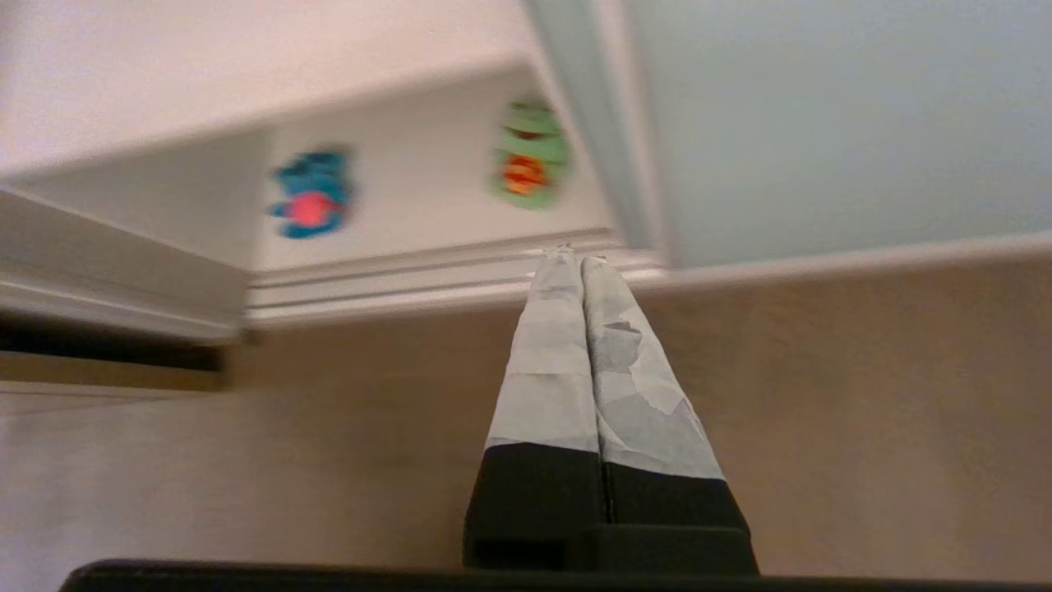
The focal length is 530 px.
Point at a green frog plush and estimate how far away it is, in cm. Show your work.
Position in the image: (535, 149)
Edge pixels: (499, 147), (569, 164)
Size in the image = √((569 − 499)² + (164 − 147)²) = 72 px
True size ≈ 12.4 cm
Distance from the camera = focal length × true size / size in the image = 530 × 12.4 / 72 = 91.3 cm
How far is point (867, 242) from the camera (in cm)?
73.2
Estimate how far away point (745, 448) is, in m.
0.84
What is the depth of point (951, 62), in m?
0.37
